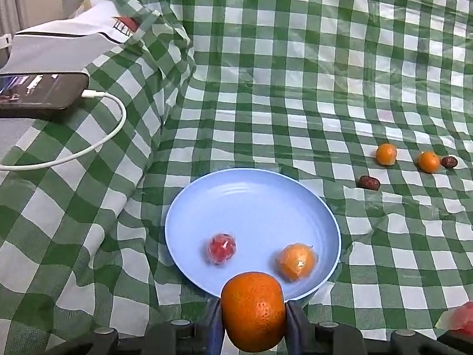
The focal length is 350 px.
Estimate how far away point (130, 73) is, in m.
0.405
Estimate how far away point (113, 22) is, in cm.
43.5
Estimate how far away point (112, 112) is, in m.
0.358
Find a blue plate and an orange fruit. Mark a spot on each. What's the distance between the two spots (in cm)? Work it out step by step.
Blue plate: pixel (262, 208), depth ≈ 43.9 cm
Orange fruit: pixel (254, 321), depth ≈ 13.1 cm
Offset across the image ≈ 5.5 cm
Depth offset = 43.9 − 13.1 = 30.8 cm
Straight-line distance = √(offset across the image² + depth offset²) = √(5.5² + 30.8²) = 31.3 cm
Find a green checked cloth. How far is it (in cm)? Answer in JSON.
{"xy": [296, 39], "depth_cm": 60.4}
